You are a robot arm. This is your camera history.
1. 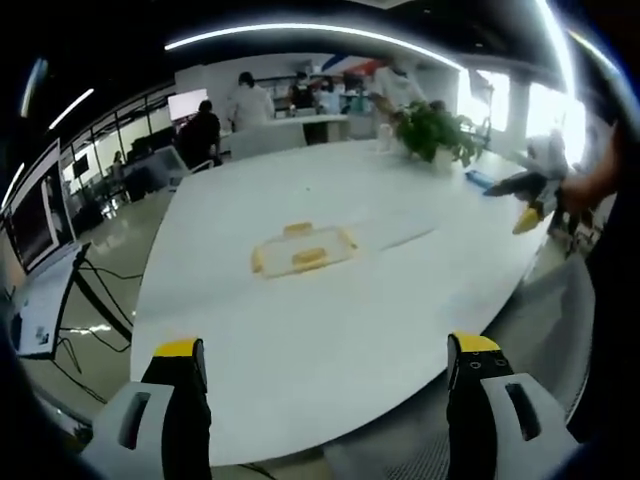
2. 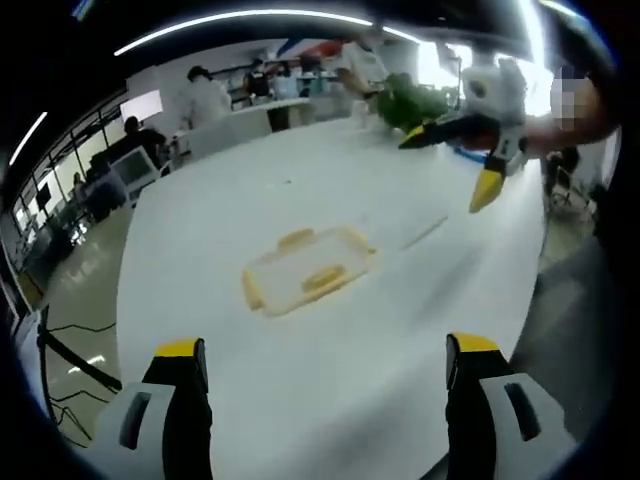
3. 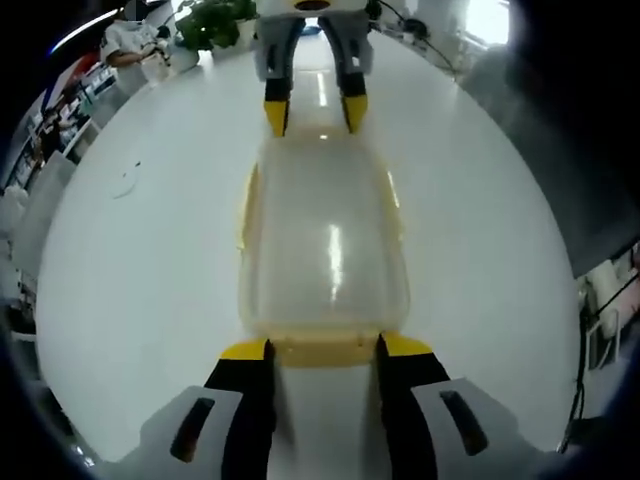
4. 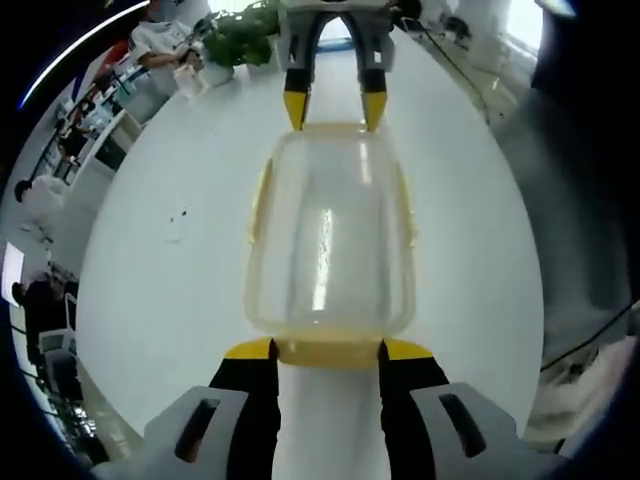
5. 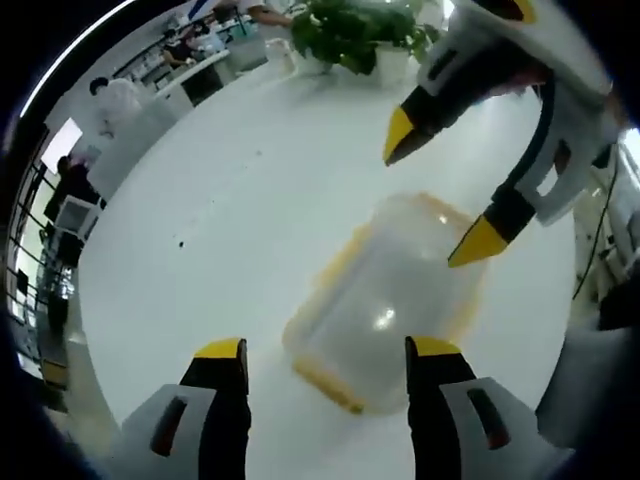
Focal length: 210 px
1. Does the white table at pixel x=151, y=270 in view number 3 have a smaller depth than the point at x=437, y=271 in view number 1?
yes
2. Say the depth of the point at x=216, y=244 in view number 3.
approximately 15.1 cm
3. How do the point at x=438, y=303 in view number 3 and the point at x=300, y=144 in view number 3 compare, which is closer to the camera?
the point at x=438, y=303 in view number 3
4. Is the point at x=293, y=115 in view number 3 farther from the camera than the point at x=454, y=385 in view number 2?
yes
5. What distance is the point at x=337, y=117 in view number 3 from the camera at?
approximately 21.5 cm
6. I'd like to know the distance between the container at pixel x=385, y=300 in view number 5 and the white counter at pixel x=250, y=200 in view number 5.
approximately 23.3 cm
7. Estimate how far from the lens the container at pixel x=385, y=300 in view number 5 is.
approximately 21.1 cm
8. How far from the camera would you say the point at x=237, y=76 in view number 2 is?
approximately 327.3 cm
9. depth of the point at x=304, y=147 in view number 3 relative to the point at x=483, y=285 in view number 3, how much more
approximately 6.0 cm
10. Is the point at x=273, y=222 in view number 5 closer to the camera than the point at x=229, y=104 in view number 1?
yes
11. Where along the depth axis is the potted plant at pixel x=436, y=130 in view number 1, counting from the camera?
approximately 65.6 cm
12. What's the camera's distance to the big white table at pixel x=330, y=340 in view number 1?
approximately 26.9 cm
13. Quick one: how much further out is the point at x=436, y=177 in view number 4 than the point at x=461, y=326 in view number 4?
approximately 7.7 cm
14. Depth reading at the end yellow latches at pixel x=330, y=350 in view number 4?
approximately 10.9 cm
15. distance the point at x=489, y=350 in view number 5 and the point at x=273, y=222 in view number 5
approximately 31.5 cm
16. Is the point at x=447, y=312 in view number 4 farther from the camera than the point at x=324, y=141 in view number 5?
no
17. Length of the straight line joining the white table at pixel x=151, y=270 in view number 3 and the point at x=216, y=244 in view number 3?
approximately 7.6 cm
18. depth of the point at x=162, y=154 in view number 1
approximately 155.7 cm
